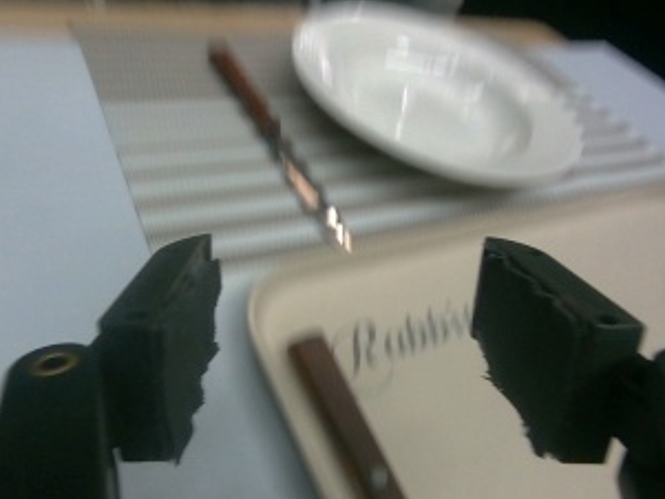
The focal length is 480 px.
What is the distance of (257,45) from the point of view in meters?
0.39

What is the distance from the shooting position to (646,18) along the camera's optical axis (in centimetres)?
95.9

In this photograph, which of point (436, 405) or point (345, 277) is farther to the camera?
point (345, 277)

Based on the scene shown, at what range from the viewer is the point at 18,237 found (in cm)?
20.6

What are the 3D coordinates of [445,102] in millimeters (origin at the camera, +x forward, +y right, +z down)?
(389, 89, -117)

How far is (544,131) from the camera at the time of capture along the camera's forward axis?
355 mm

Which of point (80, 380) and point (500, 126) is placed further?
point (500, 126)

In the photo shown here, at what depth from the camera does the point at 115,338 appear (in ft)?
0.22

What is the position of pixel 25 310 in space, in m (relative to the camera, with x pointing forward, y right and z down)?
(0.185, -0.124, 0.024)

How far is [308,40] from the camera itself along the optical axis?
33.8 centimetres

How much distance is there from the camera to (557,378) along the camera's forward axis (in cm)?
7.7

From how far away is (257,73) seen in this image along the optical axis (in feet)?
1.16

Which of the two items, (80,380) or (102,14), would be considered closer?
(80,380)

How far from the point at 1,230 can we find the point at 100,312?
0.06 meters

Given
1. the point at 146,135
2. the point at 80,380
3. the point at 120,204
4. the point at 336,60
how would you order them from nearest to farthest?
the point at 80,380
the point at 120,204
the point at 146,135
the point at 336,60

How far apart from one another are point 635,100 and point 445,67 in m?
0.26

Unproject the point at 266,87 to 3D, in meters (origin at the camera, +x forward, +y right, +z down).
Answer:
(0.345, -0.048, -0.117)

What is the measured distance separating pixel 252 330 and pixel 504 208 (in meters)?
0.20

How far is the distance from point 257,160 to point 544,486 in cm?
21.8

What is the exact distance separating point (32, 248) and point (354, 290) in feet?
0.49

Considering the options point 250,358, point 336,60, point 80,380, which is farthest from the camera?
point 336,60

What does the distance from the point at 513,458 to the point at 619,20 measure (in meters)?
1.10

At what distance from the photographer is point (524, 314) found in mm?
86
